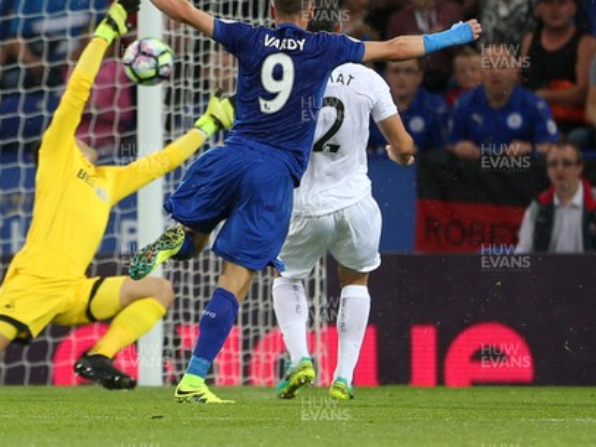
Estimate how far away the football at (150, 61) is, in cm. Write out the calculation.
Edge pixels: (121, 60), (173, 60)
Actual span ≈ 25.9 cm
Span in the image = 173 − 121 = 52 px
Focal length ≈ 1790 px
Distance from the camera = focal length × actual span / span in the image = 1790 × 25.9 / 52 = 891.6 cm
